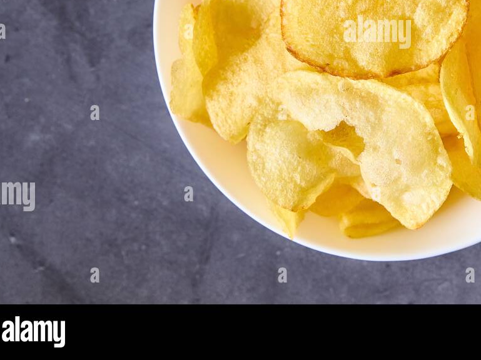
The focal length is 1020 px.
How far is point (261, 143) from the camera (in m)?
0.347
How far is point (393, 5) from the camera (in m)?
0.335
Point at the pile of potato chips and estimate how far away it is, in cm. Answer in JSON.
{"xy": [378, 25], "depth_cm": 33.4}
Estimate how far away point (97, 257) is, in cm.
42.0
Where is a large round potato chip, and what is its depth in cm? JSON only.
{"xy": [381, 132], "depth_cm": 34.2}
